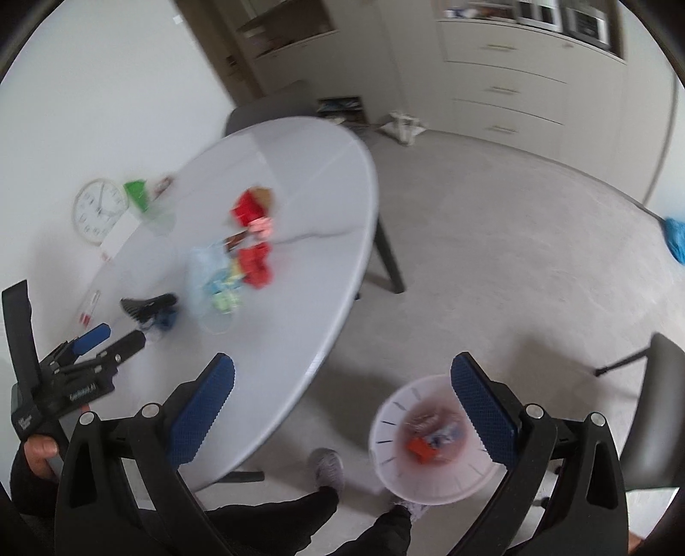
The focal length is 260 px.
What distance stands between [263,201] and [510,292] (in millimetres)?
1028

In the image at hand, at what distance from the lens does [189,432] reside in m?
0.07

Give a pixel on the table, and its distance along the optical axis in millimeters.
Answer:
[278, 342], 319 millimeters

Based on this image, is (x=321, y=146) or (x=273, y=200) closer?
(x=273, y=200)

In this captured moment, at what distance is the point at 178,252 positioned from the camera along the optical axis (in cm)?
53.6

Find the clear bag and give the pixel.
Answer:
[206, 265]

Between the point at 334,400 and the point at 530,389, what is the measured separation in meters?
0.78

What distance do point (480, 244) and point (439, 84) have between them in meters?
1.17

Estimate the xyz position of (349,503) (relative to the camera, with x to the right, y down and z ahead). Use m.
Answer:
(0.028, 0.837, 0.737)

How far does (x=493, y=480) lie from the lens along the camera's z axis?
24.70 inches

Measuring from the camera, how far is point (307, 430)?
94.9 centimetres

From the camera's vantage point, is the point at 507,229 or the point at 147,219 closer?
the point at 147,219

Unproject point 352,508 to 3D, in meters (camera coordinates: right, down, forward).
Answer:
(0.040, 0.855, 0.721)

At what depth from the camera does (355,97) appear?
1847 millimetres

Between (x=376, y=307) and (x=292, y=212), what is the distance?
0.77 metres

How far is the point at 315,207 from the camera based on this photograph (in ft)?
1.44

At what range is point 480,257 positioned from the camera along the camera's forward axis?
1103 millimetres

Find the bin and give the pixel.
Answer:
[398, 449]

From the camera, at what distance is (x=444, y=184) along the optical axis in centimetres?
141.1
